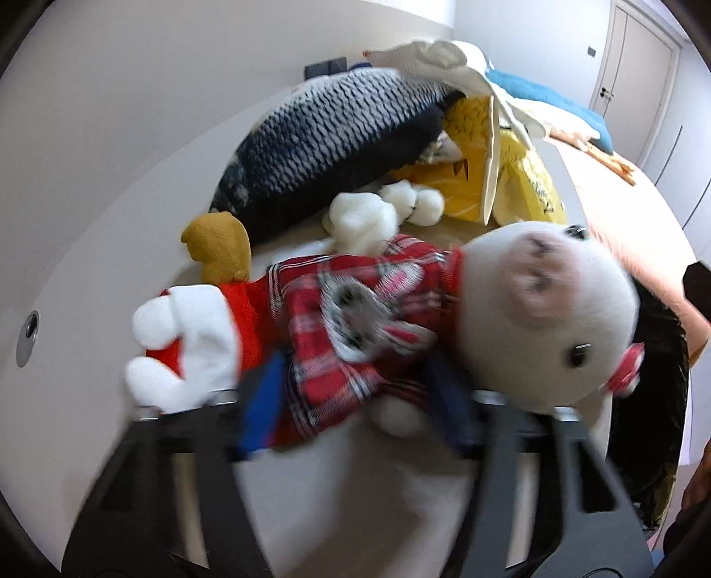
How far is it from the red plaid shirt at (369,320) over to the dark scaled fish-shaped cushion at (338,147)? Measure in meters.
about 0.10 m
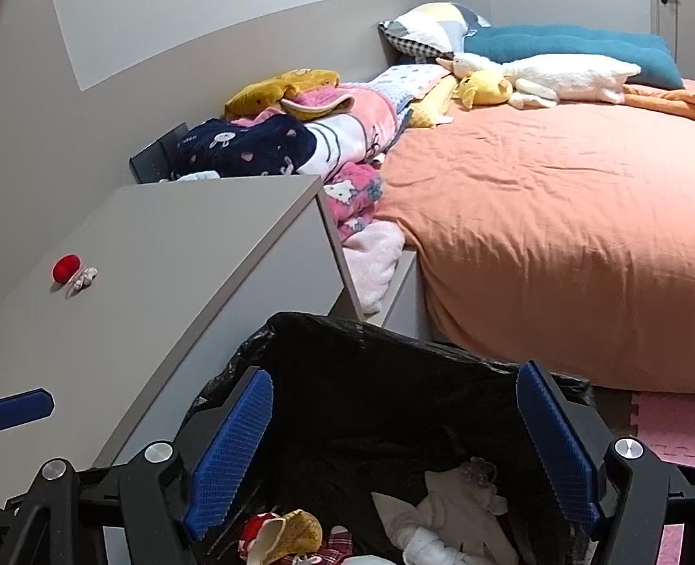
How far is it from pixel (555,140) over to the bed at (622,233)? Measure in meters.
about 0.45 m
